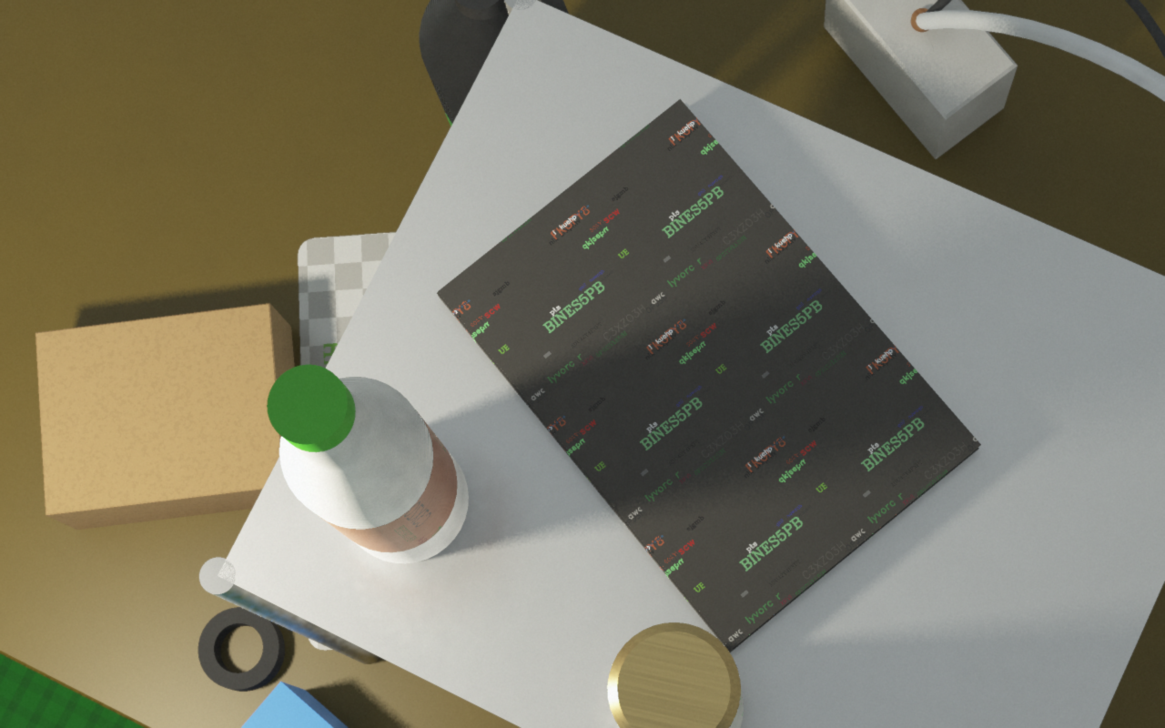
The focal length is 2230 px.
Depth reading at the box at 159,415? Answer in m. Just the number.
1.42
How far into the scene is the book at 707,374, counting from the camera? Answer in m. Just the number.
1.03
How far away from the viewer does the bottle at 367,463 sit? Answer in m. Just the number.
0.87
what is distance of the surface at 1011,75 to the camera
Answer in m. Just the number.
1.42
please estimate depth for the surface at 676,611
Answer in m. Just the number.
1.02
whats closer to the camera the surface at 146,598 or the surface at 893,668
surface at 893,668
